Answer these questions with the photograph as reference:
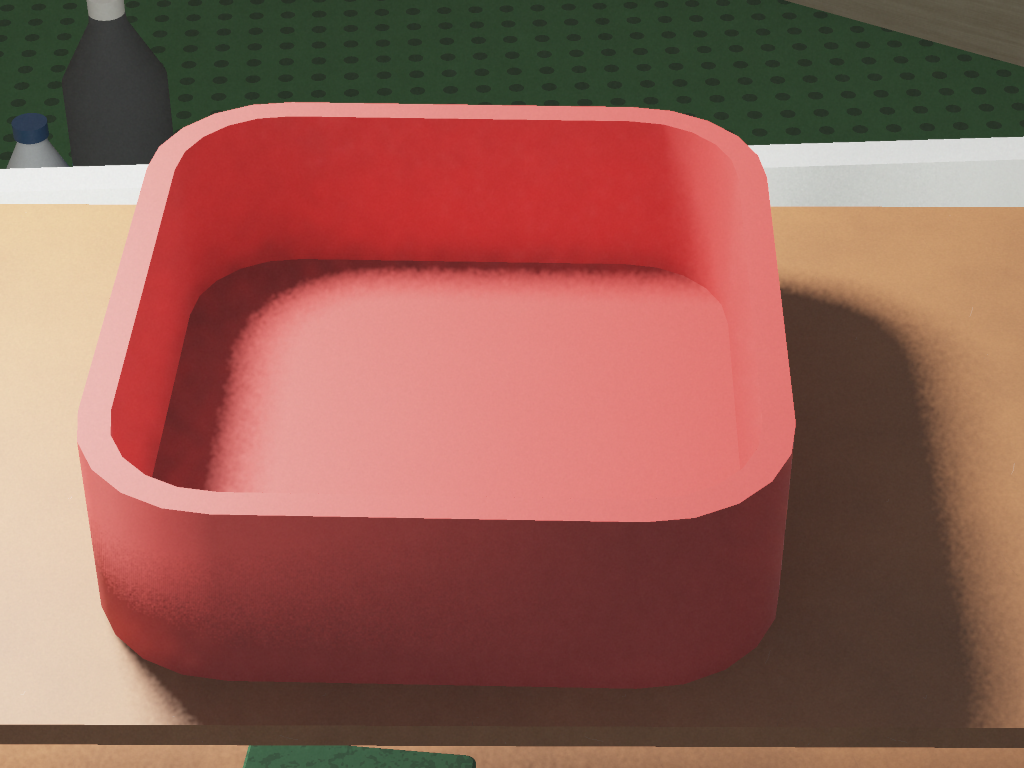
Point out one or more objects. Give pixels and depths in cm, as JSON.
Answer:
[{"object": "tray", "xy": [443, 377], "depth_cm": 57.3}]

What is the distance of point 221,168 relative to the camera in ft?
1.932

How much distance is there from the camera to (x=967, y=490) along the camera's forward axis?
21.40 inches

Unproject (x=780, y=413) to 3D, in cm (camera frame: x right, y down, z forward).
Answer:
(5.8, 0.6, 49.0)

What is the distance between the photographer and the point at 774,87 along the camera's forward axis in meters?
3.526

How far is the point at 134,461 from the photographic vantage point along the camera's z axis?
519 mm

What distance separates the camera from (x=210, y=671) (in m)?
0.492

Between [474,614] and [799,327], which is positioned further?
[799,327]

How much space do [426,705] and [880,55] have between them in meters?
3.229

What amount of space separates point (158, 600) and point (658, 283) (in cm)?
18.2

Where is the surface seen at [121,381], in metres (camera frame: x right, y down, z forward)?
(-0.086, -0.001, 0.502)

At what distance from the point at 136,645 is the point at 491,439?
10.4 centimetres

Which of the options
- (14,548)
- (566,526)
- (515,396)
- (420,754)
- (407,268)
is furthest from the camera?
(420,754)

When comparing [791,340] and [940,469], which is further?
[791,340]

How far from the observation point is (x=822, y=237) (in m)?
0.628

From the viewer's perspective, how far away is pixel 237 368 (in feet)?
1.889

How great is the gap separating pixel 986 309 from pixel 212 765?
0.305 metres

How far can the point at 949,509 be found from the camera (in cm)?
53.8
